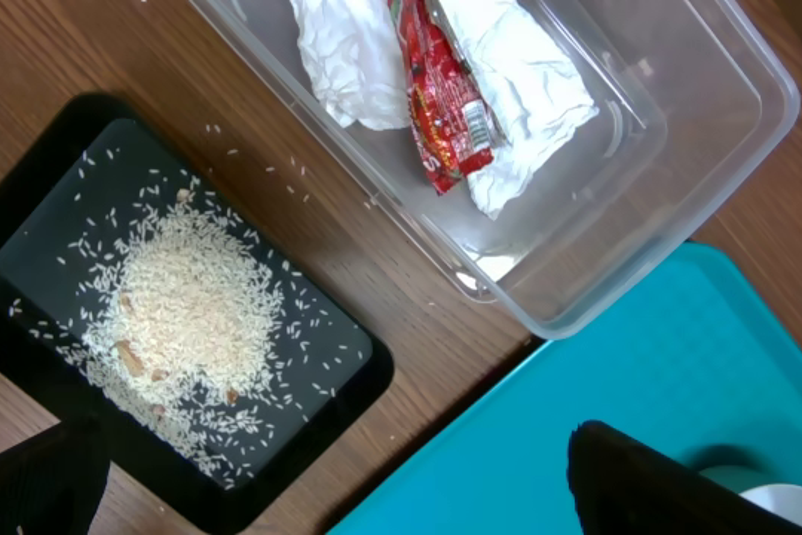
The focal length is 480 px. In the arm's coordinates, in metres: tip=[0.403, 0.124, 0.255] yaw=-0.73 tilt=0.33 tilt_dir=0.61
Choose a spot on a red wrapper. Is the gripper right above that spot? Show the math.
Red wrapper: pixel (437, 103)
Spot straight below the gripper: (312, 265)
Gap right in the picture: about 0.079 m
Gap up in the picture: about 0.111 m
Picture right, in the arm's axes = (cos(yaw), sin(yaw)) = (cos(-0.73), sin(-0.73)) = (0.745, -0.667)
Picture up, in the arm's axes = (-sin(yaw), cos(yaw)) = (0.667, 0.745)
Move = gap right * picture right + gap up * picture up = 0.079 * (0.745, -0.667) + 0.111 * (0.667, 0.745) = (0.133, 0.030) m
Goal = tip + move = (0.403, 0.124) + (0.133, 0.030) = (0.536, 0.154) m
Distance to move = sqrt(0.133^2 + 0.030^2) = 0.136 m
Lined up (within 0.02 m)? 0.136 >= 0.02, so no
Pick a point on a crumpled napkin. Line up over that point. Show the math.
Crumpled napkin: pixel (517, 89)
Spot straight below the gripper: (312, 265)
Gap right in the picture: about 0.133 m
Gap up in the picture: about 0.121 m
Picture right, in the arm's axes = (cos(yaw), sin(yaw)) = (cos(-0.73), sin(-0.73)) = (0.745, -0.667)
Picture up, in the arm's axes = (-sin(yaw), cos(yaw)) = (0.667, 0.745)
Move = gap right * picture right + gap up * picture up = 0.133 * (0.745, -0.667) + 0.121 * (0.667, 0.745) = (0.180, 0.001) m
Goal = tip + move = (0.403, 0.124) + (0.180, 0.001) = (0.583, 0.125) m
Distance to move = sqrt(0.180^2 + 0.001^2) = 0.180 m
Lined up before moving (within 0.02 m)? 0.180 >= 0.02, so no
